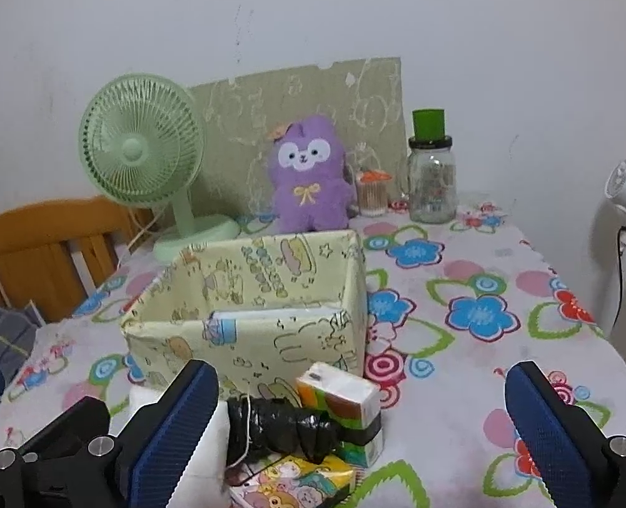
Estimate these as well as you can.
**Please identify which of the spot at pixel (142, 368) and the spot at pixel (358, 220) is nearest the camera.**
the spot at pixel (142, 368)

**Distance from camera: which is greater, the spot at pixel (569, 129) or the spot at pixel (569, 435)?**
the spot at pixel (569, 129)

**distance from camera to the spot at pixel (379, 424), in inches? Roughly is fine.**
10 inches

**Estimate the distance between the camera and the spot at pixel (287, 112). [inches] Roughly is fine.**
28 inches

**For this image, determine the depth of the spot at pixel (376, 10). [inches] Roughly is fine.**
24 inches

